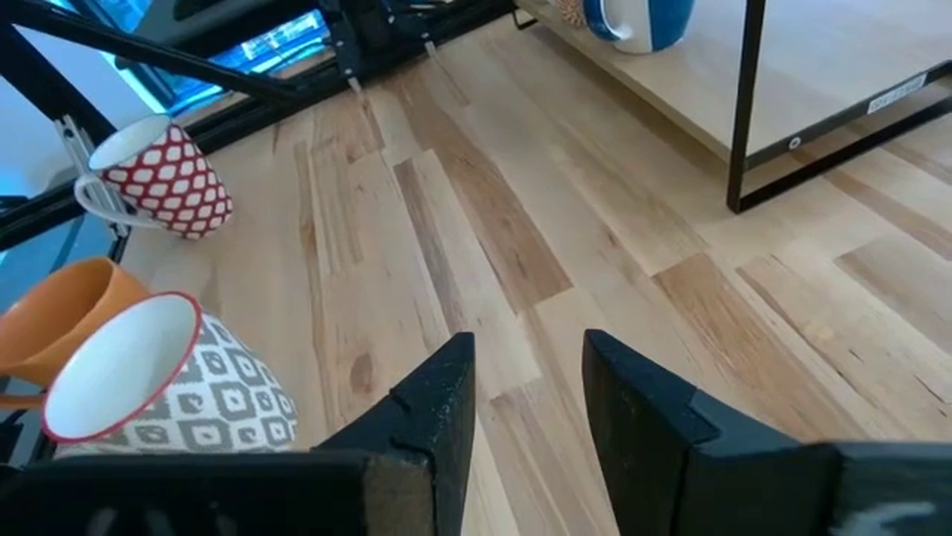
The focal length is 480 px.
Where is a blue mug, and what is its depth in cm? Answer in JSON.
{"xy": [643, 24], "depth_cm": 36.5}
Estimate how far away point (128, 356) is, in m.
0.27
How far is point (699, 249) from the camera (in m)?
0.31
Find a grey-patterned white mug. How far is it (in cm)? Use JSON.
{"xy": [164, 389], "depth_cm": 22.1}
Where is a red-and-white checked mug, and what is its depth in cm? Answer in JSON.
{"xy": [150, 163], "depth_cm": 42.6}
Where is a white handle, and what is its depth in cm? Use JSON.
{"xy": [87, 180], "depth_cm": 44.2}
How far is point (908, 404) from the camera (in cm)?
21.9
